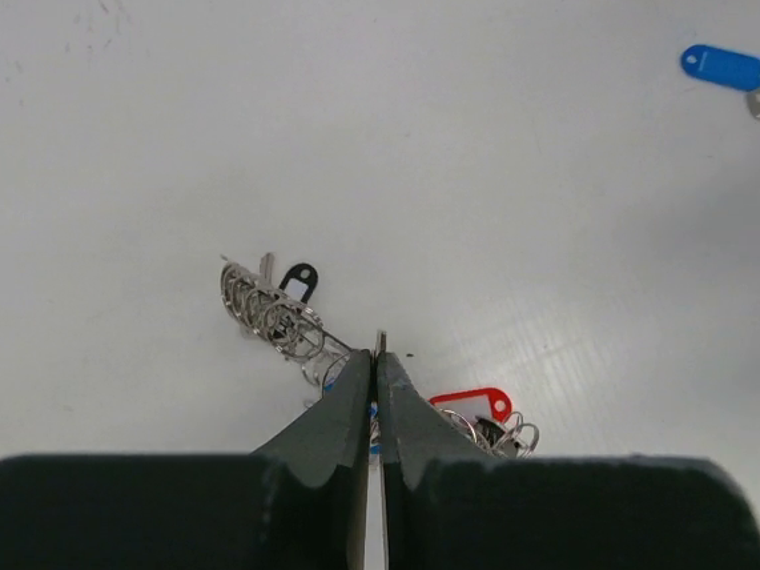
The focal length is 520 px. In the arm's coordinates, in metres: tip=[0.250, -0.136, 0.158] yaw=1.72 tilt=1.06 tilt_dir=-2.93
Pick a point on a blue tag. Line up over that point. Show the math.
Blue tag: at (712, 64)
Going straight down, the gripper lands at: (406, 378)
Offset right in the image ≈ 0.183 m
Offset up in the image ≈ 0.182 m
Image right, in the arm's axes = (cos(yaw), sin(yaw)) = (cos(1.72), sin(1.72)) = (-0.149, 0.989)
Image up, in the arm's axes = (-sin(yaw), cos(yaw)) = (-0.989, -0.149)
Move = offset right × image right + offset up × image up = 0.183 × (-0.149, 0.989) + 0.182 × (-0.989, -0.149) = (-0.207, 0.154) m
Goal = tip + move = (0.250, -0.136) + (-0.207, 0.154) = (0.043, 0.018) m
Distance to move = √((-0.207)² + 0.154²) = 0.258 m
Lined up to begin with (within 0.02 m)? 0.258 ≥ 0.02, so no
